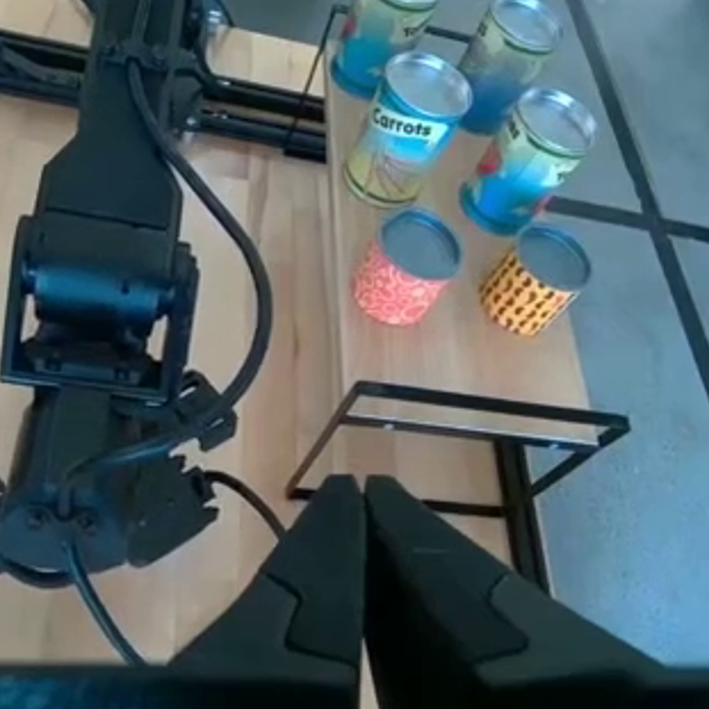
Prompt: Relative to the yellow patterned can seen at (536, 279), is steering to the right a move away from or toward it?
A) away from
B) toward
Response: B)

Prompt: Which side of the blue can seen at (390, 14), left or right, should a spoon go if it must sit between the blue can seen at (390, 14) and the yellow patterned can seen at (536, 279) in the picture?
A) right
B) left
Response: A)

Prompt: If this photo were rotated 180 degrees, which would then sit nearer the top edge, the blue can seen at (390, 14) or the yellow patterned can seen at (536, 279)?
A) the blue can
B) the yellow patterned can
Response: B)

